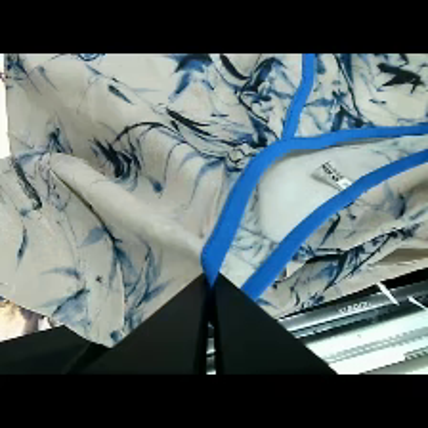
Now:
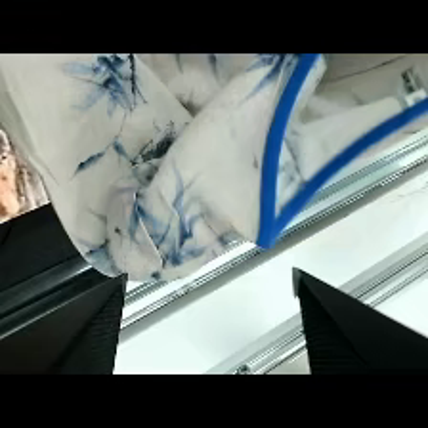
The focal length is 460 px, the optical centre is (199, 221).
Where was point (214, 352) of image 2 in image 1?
out of view
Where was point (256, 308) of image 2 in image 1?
out of view
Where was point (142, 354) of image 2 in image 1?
out of view
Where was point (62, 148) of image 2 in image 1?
[183, 263]
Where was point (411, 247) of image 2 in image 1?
out of view
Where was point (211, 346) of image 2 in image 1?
out of view
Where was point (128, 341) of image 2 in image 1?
out of view
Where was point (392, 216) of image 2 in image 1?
out of view
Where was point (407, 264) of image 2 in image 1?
out of view
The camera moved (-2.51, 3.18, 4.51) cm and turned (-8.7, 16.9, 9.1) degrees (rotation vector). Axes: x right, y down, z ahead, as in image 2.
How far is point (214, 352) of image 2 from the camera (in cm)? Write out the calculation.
Same point in image 1: out of view, so can't triangulate
Depth ≈ 37.1 cm
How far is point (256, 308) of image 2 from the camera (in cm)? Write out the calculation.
Same point in image 1: out of view, so can't triangulate
Depth ≈ 37.9 cm
